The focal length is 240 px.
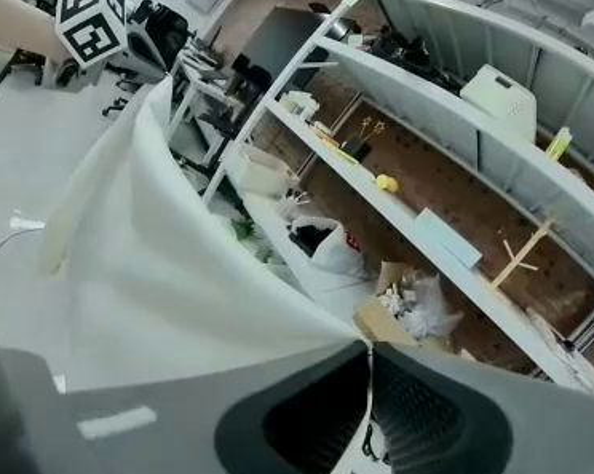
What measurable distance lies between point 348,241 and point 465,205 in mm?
691

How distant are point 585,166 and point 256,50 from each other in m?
2.49

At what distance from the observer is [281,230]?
3.643ft

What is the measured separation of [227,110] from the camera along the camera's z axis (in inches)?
75.02

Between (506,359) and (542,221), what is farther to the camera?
(506,359)

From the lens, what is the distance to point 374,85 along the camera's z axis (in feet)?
3.53

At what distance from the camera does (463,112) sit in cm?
57.5

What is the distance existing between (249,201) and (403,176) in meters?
0.90

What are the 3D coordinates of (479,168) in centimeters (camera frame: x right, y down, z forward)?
(88.9, -34.8, 93.5)

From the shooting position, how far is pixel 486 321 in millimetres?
974

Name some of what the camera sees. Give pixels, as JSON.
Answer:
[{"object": "fabric", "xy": [173, 286]}]

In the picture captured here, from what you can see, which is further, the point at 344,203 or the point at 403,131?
the point at 344,203

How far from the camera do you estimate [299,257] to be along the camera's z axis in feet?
3.34

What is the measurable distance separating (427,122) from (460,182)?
410 millimetres

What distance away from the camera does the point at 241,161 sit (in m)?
1.17

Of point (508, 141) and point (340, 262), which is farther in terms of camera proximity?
point (340, 262)

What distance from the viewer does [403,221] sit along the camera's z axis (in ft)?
2.28

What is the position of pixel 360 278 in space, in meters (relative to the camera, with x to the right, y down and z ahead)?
(0.307, 0.212, 1.173)
